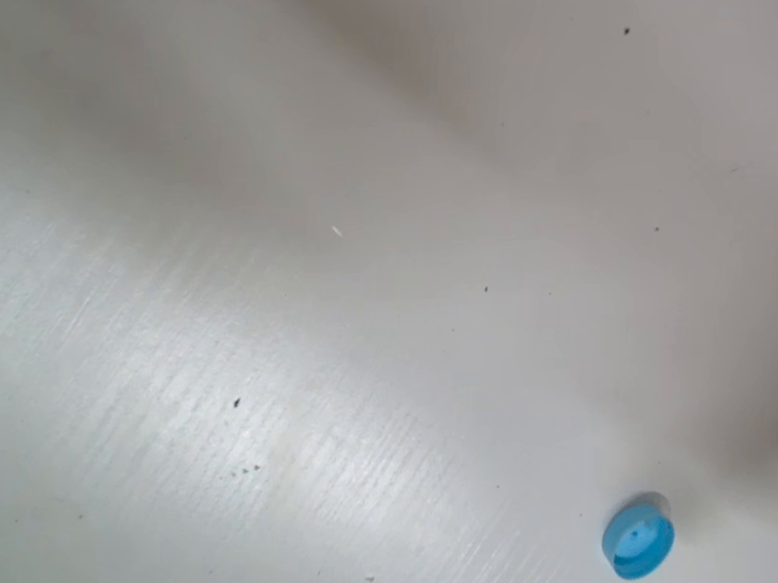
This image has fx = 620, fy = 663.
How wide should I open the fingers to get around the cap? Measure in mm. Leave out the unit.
27

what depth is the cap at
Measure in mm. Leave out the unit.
225

